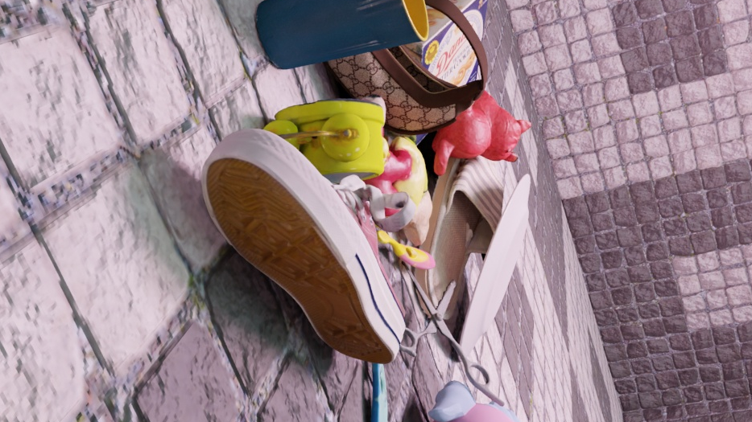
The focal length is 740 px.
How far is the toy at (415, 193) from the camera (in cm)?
78.8
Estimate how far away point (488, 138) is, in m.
0.821
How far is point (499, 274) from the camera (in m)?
0.901
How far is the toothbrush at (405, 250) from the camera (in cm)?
74.1
